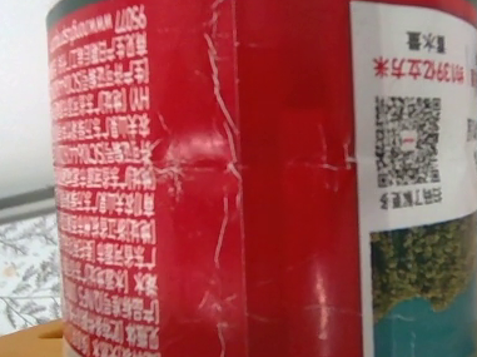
The move that takes the tool tip to the bottle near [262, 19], in its own frame, is 0.00 m to the left, 0.06 m up and 0.01 m back.
